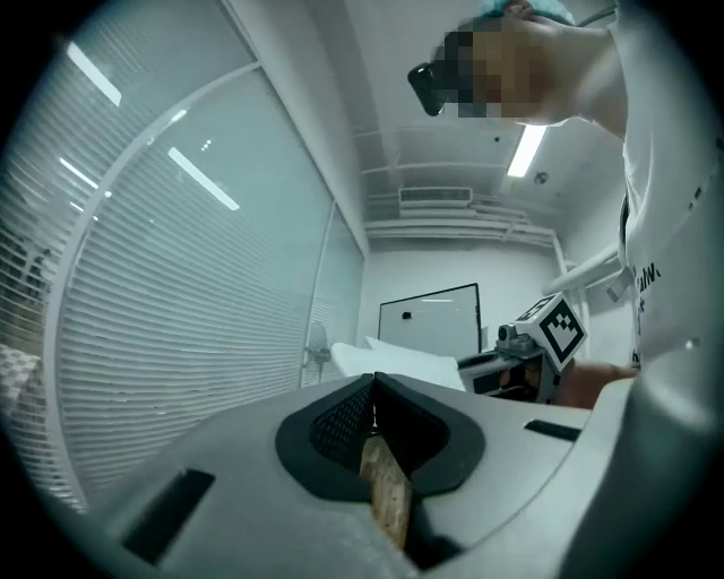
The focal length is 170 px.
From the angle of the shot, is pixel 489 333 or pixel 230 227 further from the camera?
pixel 489 333

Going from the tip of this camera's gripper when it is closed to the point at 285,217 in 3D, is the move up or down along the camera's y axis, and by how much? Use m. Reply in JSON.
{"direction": "up", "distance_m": 0.421}

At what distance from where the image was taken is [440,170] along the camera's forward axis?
1729mm

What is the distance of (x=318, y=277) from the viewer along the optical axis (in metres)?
1.110

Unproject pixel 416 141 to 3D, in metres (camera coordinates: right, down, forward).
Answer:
(0.547, -1.630, 1.482)

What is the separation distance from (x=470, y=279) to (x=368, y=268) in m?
1.410

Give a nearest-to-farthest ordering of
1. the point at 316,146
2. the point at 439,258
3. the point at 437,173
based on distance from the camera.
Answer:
1. the point at 316,146
2. the point at 437,173
3. the point at 439,258

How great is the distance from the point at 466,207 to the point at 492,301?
124.3cm

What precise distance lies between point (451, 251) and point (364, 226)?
4.168 ft

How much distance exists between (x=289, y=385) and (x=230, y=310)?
54.8 centimetres

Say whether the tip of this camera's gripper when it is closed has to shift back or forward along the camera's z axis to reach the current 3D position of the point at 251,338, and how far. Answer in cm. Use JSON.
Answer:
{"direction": "forward", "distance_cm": 50.0}

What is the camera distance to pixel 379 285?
2.309 metres

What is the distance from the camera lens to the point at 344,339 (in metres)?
1.622

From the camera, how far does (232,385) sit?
49.8 centimetres

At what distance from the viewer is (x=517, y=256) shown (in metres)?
2.015

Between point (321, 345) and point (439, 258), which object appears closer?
point (321, 345)

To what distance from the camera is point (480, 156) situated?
143.8cm

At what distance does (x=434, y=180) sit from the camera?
1.879 metres

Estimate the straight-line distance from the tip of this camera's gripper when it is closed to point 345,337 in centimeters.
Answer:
161.7

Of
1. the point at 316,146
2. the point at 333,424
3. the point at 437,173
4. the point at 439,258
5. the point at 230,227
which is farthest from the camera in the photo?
the point at 439,258

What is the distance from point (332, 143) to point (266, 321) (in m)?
1.379

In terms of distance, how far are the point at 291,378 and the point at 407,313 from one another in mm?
1139

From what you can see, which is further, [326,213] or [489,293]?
[489,293]

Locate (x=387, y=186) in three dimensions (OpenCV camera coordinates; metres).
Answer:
(0.275, -1.395, 2.060)

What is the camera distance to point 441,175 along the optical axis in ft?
5.887

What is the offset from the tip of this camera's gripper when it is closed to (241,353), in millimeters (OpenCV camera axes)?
(-495, 192, 447)

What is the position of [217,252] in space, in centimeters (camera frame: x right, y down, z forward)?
(-49.7, -12.6, 45.8)
